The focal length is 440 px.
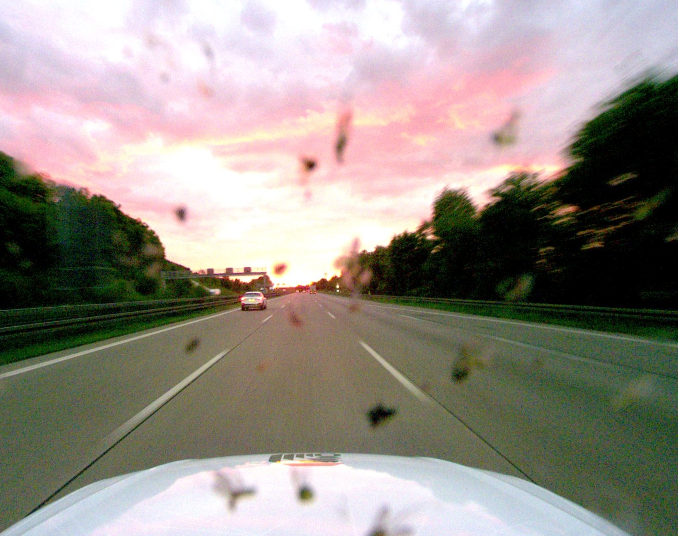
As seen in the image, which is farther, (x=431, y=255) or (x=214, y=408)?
(x=431, y=255)

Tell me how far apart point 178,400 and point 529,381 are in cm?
550

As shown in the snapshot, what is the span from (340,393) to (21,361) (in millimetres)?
8220

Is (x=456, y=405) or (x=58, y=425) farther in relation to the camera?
(x=456, y=405)

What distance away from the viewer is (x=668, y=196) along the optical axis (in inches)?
677

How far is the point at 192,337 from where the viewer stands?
1467 cm

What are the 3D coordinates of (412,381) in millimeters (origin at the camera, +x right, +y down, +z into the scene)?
(1179, 1871, 7364)

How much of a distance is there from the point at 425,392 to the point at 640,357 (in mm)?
5799

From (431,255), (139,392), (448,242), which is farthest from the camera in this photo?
(431,255)

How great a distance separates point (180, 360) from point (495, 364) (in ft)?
22.1

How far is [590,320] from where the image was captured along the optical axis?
16.5 metres

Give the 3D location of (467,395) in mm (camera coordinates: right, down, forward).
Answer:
(1783, 1792, 6361)

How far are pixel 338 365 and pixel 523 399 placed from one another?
12.2ft

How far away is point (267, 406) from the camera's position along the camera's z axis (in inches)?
231

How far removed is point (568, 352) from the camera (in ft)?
34.3

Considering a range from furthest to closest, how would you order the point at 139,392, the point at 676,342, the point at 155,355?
1. the point at 676,342
2. the point at 155,355
3. the point at 139,392

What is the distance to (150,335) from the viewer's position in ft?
51.3

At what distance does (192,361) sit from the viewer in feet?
31.0

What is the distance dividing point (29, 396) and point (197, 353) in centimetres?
469

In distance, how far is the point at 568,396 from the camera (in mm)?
6309

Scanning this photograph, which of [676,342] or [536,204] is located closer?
[676,342]

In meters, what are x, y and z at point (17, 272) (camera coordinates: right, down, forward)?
(-40.93, 0.54, 52.34)

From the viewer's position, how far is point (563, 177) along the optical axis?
775 inches
